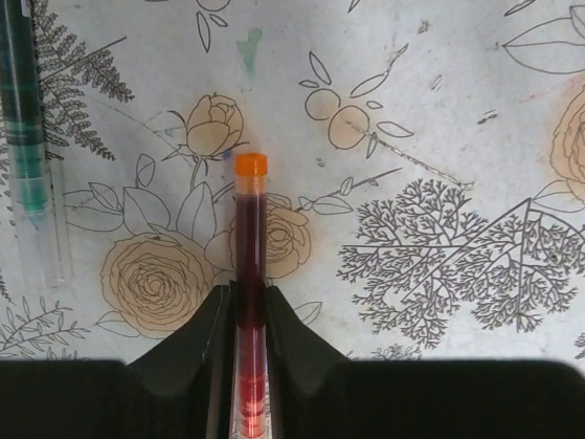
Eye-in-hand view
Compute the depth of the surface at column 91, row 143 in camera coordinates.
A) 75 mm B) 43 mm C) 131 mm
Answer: C)
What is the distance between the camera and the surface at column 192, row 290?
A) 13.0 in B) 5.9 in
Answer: B)
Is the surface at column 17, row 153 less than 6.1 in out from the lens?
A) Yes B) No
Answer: A)
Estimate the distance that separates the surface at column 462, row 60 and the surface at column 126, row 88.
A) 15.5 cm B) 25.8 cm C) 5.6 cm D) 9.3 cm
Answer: D)
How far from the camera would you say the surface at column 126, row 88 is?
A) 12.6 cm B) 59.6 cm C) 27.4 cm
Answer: A)
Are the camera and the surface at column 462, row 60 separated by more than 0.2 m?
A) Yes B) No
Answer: B)
